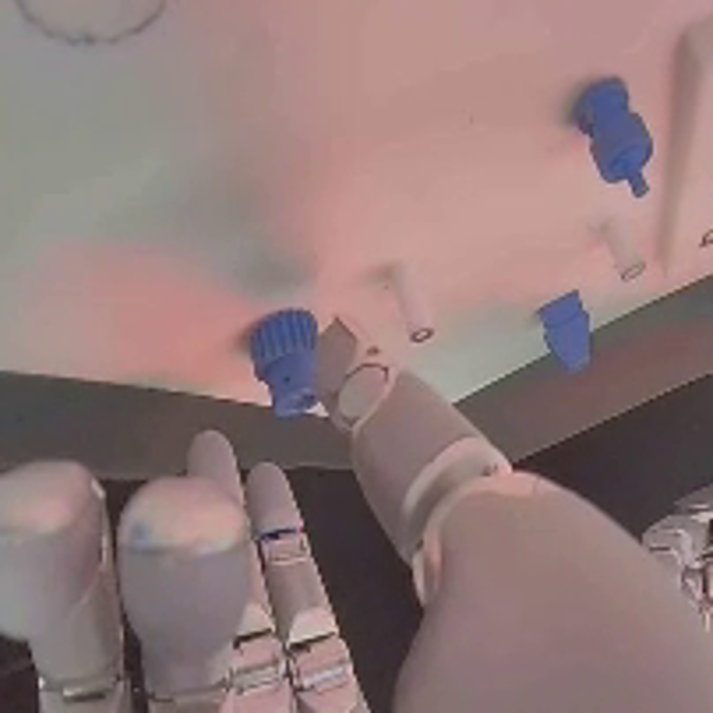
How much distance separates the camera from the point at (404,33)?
Roughly 3.3in.
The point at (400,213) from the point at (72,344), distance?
3.6in
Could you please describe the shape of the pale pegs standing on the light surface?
They are slender cylinders.
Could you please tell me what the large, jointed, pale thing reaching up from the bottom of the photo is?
It is part of a robotic hand, with its jointed digits in view.
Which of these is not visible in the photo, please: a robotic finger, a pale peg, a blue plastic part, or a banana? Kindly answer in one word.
Banana
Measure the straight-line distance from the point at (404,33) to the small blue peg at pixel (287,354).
My estimate is 3.2in.
